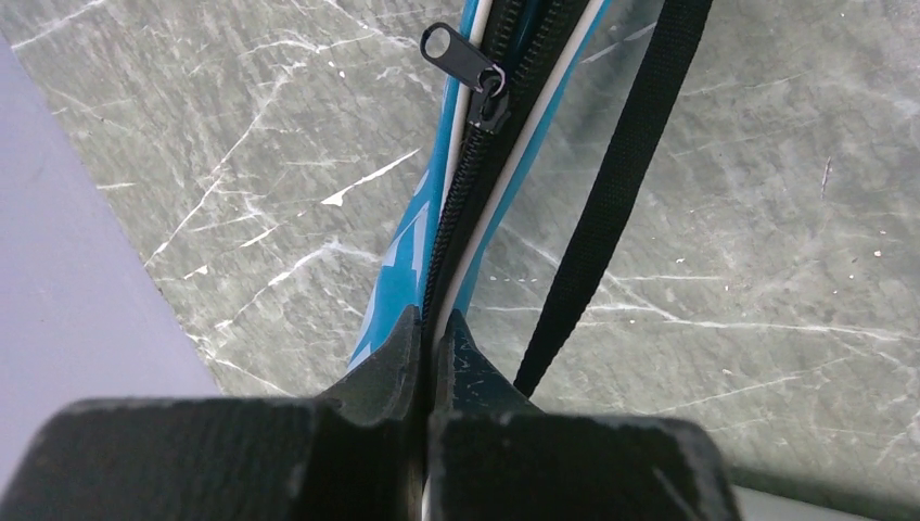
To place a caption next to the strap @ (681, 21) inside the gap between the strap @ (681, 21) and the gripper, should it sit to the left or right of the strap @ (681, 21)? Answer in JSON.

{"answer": "left"}

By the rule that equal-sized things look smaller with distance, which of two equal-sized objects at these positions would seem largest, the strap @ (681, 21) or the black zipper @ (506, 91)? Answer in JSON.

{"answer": "the black zipper"}

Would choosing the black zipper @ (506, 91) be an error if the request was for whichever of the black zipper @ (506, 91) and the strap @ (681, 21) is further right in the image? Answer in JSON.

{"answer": "yes"}

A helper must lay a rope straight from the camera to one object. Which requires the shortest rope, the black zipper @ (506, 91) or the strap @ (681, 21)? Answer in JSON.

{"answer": "the black zipper"}

